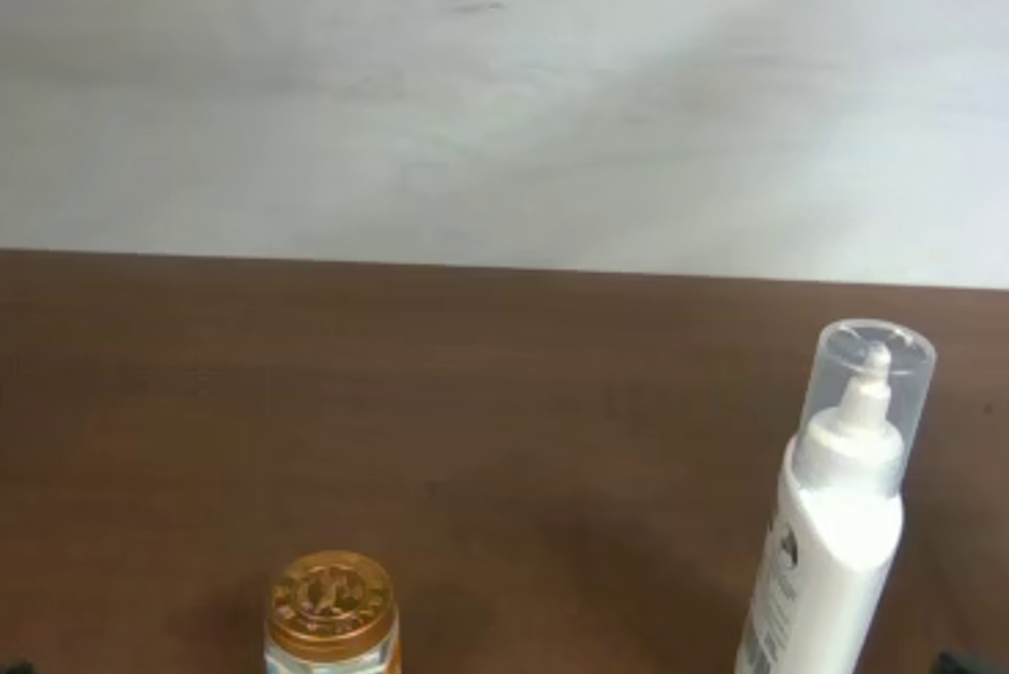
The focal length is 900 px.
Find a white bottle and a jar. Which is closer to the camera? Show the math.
White bottle: pixel (839, 513), depth ≈ 23.9 cm
Jar: pixel (334, 661), depth ≈ 26.6 cm
Depths: 23.9 < 26.6
Closer to the camera: white bottle
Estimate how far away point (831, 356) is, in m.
0.236
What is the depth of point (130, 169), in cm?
61.5
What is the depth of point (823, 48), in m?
0.555
